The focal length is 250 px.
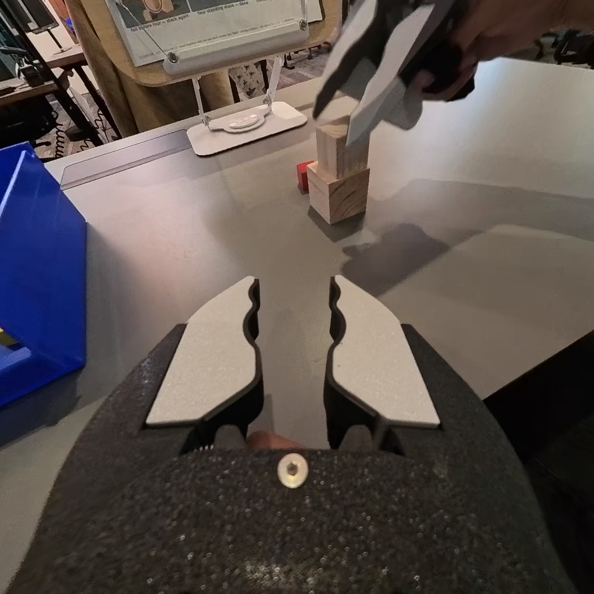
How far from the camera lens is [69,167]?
1.658 ft

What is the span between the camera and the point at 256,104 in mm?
587

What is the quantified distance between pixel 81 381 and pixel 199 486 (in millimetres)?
236

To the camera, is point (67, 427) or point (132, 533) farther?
point (67, 427)

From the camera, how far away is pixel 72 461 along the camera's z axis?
5.4 cm

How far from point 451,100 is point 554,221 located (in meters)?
0.16

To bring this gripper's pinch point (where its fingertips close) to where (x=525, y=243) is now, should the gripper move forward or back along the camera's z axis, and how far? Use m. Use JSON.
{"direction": "forward", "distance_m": 0.094}

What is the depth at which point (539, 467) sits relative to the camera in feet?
0.78

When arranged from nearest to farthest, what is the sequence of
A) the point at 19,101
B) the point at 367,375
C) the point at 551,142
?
1. the point at 367,375
2. the point at 551,142
3. the point at 19,101

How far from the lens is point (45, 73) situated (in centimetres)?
149.1

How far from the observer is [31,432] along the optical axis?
19.2 cm

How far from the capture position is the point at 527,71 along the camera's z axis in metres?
0.48

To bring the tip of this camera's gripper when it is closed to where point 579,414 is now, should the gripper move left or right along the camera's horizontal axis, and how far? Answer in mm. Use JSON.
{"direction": "right", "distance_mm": 289}

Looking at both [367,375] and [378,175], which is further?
[378,175]

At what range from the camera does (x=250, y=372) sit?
7.4 cm

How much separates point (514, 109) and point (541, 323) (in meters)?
0.41

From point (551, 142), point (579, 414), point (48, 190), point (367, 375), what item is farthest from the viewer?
point (551, 142)

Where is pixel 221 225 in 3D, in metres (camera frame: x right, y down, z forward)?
(-0.098, -0.092, 0.320)

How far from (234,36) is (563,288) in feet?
1.62

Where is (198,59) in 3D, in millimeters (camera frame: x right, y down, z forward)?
(-135, -324, 340)

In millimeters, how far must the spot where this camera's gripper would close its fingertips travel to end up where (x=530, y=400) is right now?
305

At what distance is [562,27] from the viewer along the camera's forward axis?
0.20 meters

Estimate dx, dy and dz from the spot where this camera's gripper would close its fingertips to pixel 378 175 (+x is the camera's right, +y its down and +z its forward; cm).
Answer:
(11.2, -15.6, 19.7)

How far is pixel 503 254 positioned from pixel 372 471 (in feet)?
0.88

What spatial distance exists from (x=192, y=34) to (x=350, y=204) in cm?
32.6

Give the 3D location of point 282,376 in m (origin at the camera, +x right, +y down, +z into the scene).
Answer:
(-0.011, 0.061, 0.192)
